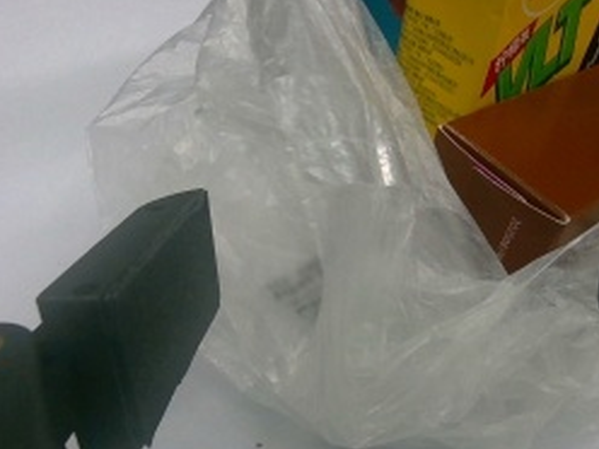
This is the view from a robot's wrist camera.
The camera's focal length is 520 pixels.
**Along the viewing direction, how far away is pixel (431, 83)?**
~0.178 m

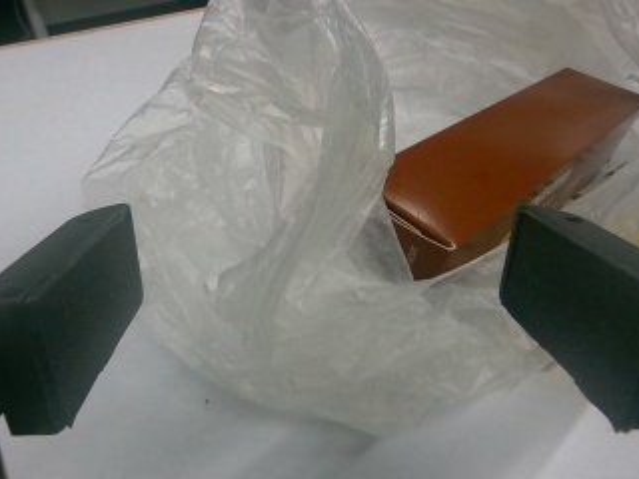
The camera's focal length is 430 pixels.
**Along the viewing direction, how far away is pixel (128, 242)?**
~0.091 m

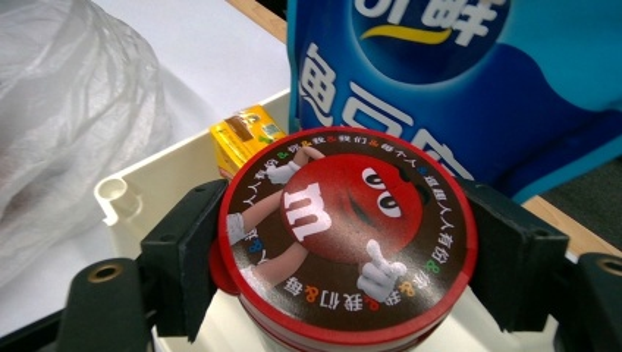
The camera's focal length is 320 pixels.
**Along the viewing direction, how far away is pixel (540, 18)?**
~0.105 m

